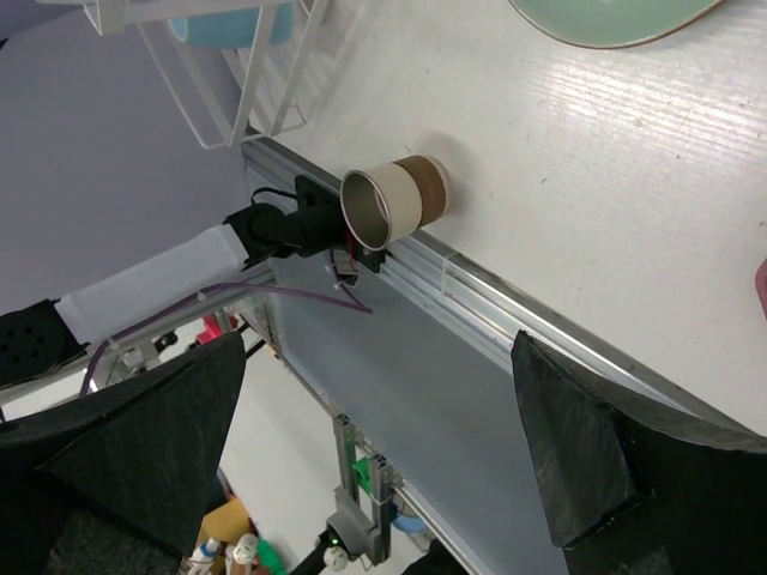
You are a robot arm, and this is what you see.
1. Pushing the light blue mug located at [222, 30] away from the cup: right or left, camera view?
left
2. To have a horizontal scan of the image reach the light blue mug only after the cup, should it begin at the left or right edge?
right
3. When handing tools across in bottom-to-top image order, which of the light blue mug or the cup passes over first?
the cup
